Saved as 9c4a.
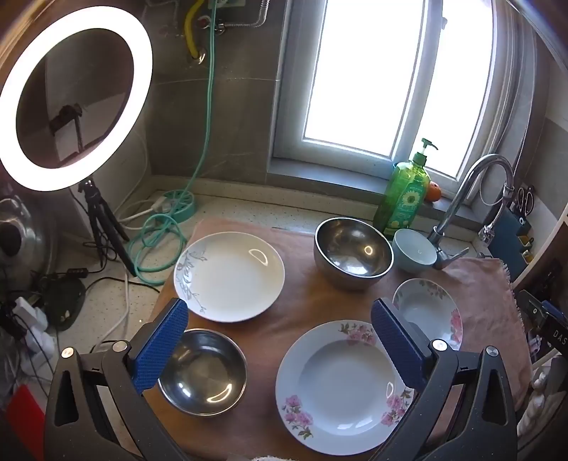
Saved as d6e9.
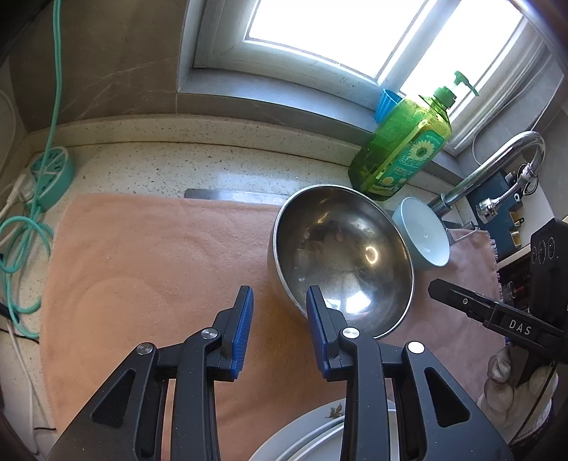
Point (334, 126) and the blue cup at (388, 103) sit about 0.139 meters from each other.
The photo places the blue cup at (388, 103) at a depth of 0.327 meters.
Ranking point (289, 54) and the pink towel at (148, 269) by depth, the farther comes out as point (289, 54).
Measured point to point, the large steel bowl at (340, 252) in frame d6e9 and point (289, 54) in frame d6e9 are 0.357 meters apart.
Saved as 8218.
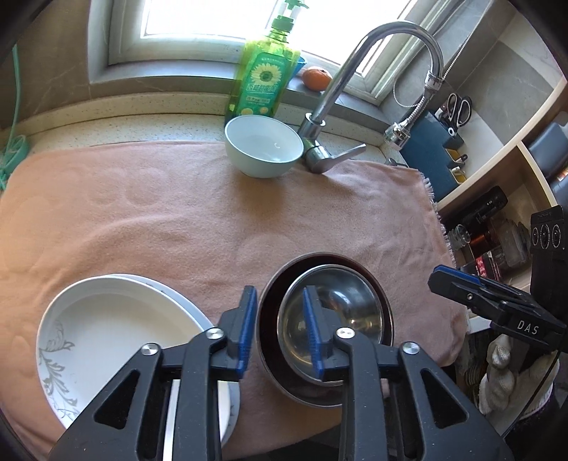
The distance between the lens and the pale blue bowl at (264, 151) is 0.304 meters.
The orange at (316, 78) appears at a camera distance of 0.403 meters.
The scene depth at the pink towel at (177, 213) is 0.238 meters.
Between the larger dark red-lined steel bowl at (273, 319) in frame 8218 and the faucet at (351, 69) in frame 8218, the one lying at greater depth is the faucet.
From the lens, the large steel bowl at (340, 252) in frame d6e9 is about 0.204 meters away.
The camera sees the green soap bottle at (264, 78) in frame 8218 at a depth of 0.282 meters.
